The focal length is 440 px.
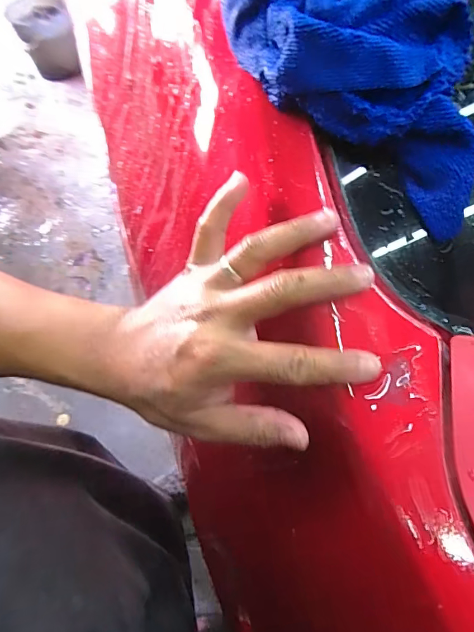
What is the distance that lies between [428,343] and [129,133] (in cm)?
40.7

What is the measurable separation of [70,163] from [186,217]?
2067 millimetres

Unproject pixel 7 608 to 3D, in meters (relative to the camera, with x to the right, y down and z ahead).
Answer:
(-0.123, 0.161, 0.268)

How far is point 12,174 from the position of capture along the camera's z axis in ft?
7.02

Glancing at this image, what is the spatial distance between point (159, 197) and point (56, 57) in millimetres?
2499

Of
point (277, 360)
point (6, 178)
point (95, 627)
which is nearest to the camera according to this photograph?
point (277, 360)

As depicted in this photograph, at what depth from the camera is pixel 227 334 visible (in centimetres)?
24.8

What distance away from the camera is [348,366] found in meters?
0.24

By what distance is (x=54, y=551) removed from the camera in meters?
0.32

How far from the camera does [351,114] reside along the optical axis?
236mm

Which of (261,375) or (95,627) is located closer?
(261,375)

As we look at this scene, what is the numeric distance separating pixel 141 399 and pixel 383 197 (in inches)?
7.67

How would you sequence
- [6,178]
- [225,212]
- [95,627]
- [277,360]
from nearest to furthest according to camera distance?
[277,360], [225,212], [95,627], [6,178]

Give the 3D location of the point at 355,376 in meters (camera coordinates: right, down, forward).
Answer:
(0.069, 0.033, 0.241)

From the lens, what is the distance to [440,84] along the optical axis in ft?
0.72

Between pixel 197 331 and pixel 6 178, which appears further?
pixel 6 178

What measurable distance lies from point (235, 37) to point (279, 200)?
4.25 inches

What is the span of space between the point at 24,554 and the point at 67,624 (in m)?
0.05

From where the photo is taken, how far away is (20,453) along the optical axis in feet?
1.13

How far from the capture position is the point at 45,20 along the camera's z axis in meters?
2.32

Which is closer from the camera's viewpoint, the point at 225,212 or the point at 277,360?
the point at 277,360

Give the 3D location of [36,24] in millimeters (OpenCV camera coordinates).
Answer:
(-985, -1489, 2330)

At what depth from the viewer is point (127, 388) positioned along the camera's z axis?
0.29m
